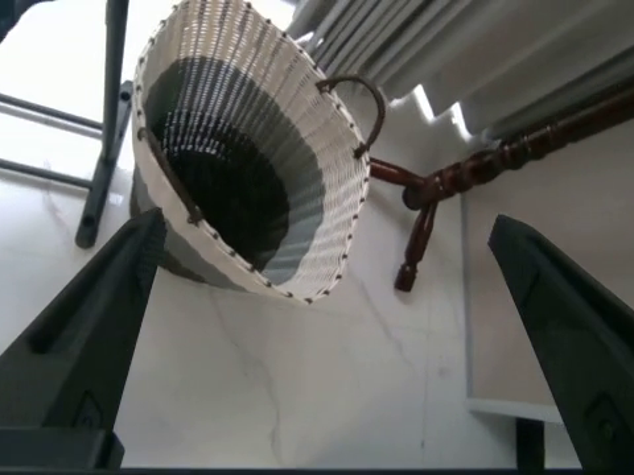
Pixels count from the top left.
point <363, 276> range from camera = 51.4 inches
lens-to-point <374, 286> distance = 51.9 inches
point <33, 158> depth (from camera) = 35.5 inches
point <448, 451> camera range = 52.4 inches
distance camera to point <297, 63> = 31.0 inches
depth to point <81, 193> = 37.1 inches
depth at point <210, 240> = 24.7 inches
